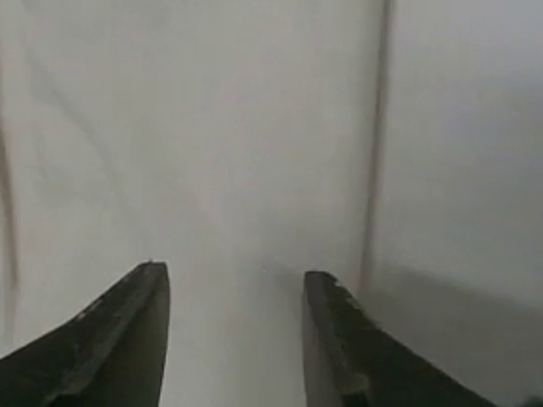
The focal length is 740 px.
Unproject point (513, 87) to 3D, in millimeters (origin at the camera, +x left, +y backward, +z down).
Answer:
(-48, -147, -23)

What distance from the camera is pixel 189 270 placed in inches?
7.93

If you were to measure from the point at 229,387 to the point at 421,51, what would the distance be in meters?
0.11

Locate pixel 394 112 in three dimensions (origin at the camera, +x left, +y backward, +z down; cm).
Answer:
(-2.7, -16.0, -2.0)

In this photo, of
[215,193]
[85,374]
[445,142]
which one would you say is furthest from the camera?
[215,193]

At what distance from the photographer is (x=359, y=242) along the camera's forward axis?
6.86 inches

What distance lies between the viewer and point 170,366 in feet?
0.71

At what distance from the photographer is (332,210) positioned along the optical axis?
175 millimetres

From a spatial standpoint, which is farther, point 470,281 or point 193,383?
point 193,383

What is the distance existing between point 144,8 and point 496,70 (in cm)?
8.7

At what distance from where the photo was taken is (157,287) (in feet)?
0.44

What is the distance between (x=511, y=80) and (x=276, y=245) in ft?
0.23

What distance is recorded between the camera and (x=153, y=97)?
0.19m

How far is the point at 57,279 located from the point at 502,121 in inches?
5.65

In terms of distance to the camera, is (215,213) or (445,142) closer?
(445,142)

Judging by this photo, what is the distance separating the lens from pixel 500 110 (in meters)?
0.15

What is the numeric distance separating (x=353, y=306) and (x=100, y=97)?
0.11 m

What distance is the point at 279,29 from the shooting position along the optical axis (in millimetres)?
167

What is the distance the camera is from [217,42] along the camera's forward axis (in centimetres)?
17.6

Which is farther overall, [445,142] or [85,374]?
[445,142]

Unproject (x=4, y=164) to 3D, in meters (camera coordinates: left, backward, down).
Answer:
(0.082, -0.225, -0.012)

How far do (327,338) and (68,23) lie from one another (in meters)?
0.13

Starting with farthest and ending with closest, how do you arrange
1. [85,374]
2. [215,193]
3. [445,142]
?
[215,193] > [445,142] > [85,374]
